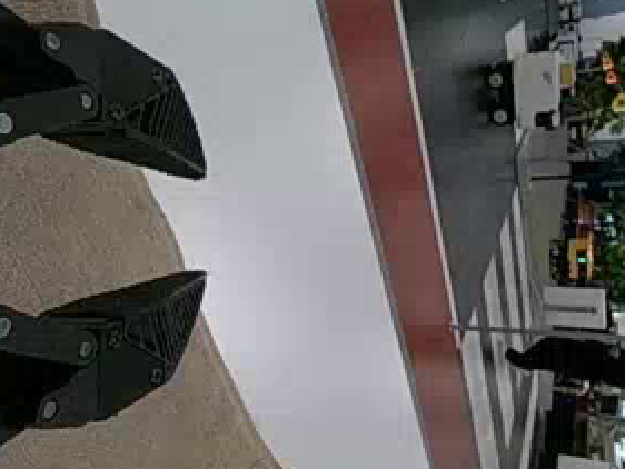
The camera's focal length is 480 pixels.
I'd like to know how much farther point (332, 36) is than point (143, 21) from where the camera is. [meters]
1.81
